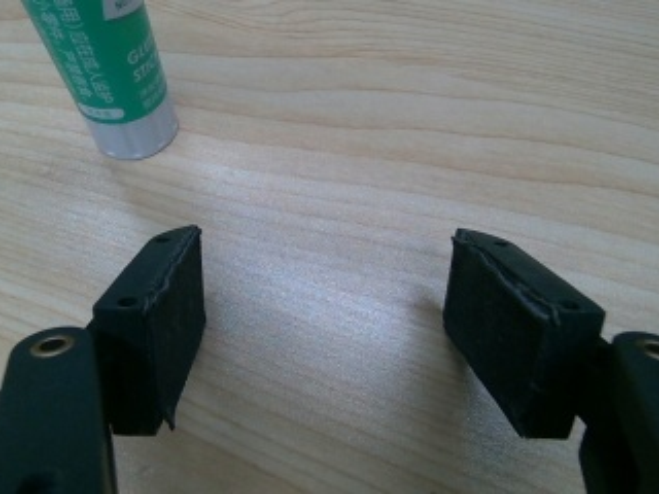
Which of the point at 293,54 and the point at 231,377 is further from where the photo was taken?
the point at 293,54

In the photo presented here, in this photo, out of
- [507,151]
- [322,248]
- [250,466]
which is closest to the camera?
[250,466]

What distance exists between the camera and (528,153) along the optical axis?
5.41 inches

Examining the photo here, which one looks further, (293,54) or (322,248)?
(293,54)

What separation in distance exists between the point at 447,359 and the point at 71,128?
4.89 inches

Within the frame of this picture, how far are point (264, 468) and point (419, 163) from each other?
90mm

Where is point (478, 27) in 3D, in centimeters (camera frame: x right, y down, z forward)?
(5.3, -7.9, 16.6)

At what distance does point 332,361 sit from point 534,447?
4.5 centimetres

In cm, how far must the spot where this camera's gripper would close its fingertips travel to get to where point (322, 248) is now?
0.7

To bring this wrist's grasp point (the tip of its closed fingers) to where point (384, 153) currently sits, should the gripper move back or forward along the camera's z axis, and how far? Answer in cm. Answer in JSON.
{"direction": "forward", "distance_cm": 2.1}

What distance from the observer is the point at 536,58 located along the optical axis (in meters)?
0.159

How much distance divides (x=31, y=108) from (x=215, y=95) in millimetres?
58

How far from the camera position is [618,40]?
0.549 ft

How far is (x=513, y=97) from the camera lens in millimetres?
149

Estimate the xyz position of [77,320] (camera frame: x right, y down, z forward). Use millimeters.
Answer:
(-60, 17, 101)

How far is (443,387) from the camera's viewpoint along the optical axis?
3.99 inches

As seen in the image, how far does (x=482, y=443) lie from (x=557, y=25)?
151 millimetres

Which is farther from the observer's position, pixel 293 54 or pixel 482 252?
pixel 293 54

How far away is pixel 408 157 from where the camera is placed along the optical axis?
0.133 metres

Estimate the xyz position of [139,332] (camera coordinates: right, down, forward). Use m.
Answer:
(-0.027, 0.012, 0.062)

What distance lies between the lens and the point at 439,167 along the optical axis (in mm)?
132

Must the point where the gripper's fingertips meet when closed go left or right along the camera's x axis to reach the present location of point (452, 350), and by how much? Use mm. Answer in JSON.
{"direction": "right", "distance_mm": 29}

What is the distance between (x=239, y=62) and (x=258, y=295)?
8.5 cm

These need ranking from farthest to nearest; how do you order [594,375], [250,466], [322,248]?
[322,248] → [250,466] → [594,375]

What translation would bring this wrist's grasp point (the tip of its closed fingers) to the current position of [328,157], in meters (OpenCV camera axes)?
(0.001, -0.033, 0.018)

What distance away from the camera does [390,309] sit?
10.9 centimetres

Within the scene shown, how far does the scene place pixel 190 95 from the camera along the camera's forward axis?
13.9 centimetres
